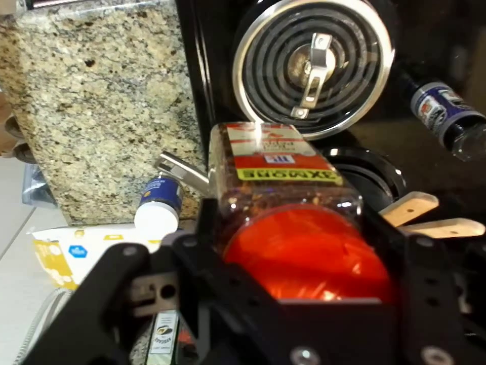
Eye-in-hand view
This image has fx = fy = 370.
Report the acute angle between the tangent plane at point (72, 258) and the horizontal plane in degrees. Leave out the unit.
2
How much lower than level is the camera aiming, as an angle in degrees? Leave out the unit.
56
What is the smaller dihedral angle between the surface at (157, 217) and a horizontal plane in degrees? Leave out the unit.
10
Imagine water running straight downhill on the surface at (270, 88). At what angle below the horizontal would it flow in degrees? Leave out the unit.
1
